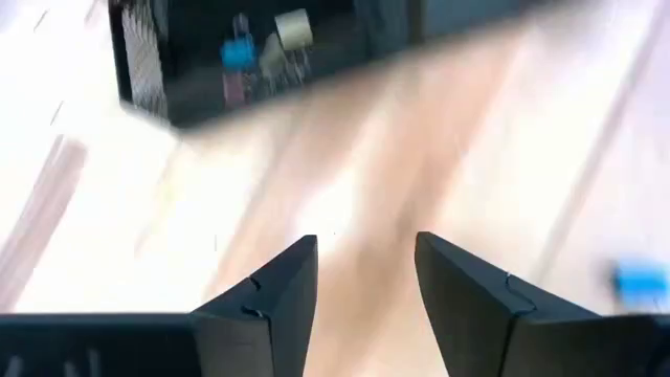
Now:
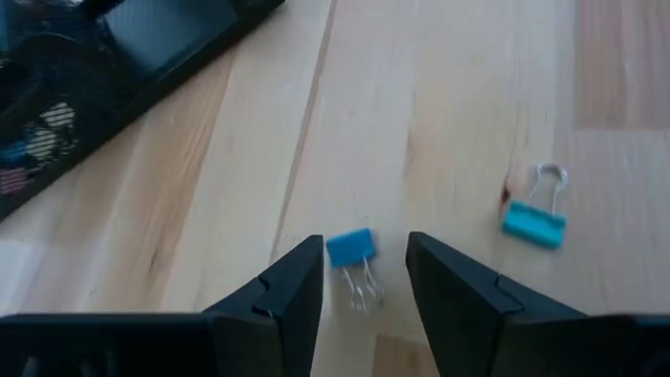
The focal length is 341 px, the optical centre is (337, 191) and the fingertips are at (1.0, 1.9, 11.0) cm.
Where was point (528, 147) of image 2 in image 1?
out of view
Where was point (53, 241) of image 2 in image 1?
[278, 163]
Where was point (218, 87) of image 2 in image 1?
[497, 67]
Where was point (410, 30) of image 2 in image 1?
out of view
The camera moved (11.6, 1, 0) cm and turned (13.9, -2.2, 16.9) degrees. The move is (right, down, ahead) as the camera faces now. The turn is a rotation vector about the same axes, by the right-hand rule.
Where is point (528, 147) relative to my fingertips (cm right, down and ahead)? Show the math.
Match in image 1: out of view, so can't triangulate
Depth ≈ 10.4 cm
Right of the camera = (x - centre x) * depth / focal length = (528 - 337) * 10.4 / 341 = 5.8 cm
Down from the camera = (y - centre y) * depth / focal length = (147 - 191) * 10.4 / 341 = -1.3 cm
Offset = (right, down, depth) - fingertips = (5.8, -1.3, 10.4) - (1.0, 1.9, 11.0) = (4.8, -3.2, -0.6) cm
Between the fingers? no
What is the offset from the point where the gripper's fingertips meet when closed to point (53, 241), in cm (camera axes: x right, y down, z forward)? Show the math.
Match in image 1: (278, 163)
Lens distortion: small
Without the rotation = (278, 163) rotated by (-13.9, 2.2, -16.9) degrees = (297, 262)
Disparity in x = 297 - 53 = 244 px
Pixels from centre = 297 - 337 = -40 px
Depth = (focal length * move right - pixels from centre * move ahead) / disparity = (341 * 11.6 - (-40) * 0) / 244 = (3955.6 - 0) / 244 = 3955.6 / 244 = 16.2 cm
Right of the camera ≈ -13.7 cm
Down from the camera ≈ 2.4 cm
Offset = (right, down, depth) - fingertips = (-13.7, 2.4, 16.2) - (1.0, 1.9, 11.0) = (-14.7, 0.5, 5.2) cm
Between the fingers? no
